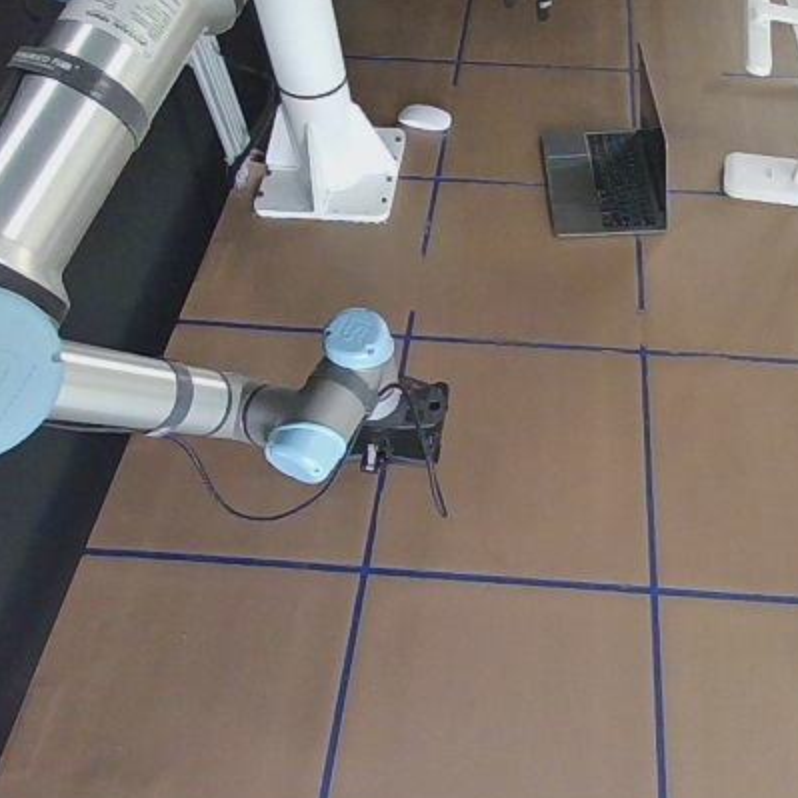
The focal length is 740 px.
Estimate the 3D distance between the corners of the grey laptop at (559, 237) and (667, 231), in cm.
20.5
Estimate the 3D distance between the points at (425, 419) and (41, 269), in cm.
52.6
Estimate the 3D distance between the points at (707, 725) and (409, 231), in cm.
95.4
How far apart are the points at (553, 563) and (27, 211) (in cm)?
76.4
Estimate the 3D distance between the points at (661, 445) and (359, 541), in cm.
47.3
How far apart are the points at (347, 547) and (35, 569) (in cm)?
48.0
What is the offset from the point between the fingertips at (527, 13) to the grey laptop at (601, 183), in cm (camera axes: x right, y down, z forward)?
15.0, 29.1, 9.7
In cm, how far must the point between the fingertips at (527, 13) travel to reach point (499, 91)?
29.4
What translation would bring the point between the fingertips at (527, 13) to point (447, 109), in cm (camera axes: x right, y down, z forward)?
-16.6, 10.1, 22.1
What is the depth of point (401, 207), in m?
1.438
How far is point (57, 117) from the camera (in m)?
0.501
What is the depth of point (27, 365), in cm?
47.1
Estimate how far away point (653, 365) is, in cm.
122.4
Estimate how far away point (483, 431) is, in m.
1.147
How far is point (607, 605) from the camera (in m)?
0.995
